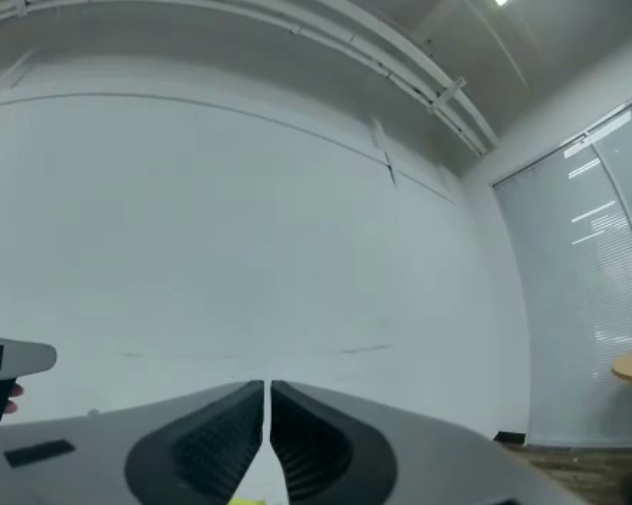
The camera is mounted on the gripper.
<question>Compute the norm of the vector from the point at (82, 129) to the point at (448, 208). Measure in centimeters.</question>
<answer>243.1</answer>
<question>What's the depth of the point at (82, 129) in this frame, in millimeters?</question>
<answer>509</answer>
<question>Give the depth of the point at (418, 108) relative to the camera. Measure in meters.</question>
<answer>2.292</answer>
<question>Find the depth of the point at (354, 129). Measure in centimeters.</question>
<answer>148.4</answer>
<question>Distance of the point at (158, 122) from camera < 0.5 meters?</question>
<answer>nope</answer>
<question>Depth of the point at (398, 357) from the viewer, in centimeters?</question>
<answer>92.7</answer>
